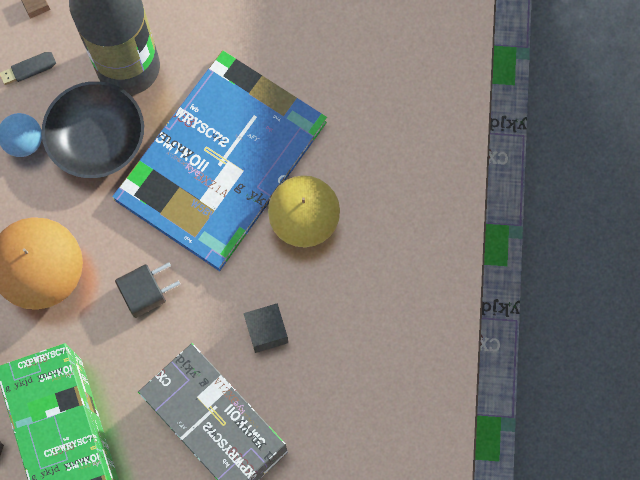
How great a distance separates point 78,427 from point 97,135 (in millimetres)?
287

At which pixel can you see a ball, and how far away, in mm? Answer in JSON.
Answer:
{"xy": [20, 135], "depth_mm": 1195}

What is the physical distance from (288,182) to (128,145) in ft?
0.526

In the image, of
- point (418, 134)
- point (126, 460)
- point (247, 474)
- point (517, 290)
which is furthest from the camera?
point (517, 290)

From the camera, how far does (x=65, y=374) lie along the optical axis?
3.605 feet

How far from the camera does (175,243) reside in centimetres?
120.8

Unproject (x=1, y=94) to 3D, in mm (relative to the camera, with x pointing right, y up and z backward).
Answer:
(-297, 136, -1246)

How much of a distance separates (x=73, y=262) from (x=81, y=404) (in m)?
0.129

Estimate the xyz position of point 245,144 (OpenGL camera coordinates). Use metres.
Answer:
(-0.068, 0.087, -1.217)

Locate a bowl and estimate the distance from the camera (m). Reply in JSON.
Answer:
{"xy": [92, 129], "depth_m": 1.232}

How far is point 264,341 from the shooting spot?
1.154 meters

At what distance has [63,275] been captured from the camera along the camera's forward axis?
3.740ft

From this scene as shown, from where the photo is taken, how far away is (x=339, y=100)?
1.243 meters

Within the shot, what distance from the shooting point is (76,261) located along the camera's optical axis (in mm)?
1153

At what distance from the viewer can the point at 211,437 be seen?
1092mm

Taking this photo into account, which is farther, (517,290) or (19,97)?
(517,290)

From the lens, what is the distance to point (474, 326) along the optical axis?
1.188 meters

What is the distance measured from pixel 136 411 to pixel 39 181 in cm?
23.2
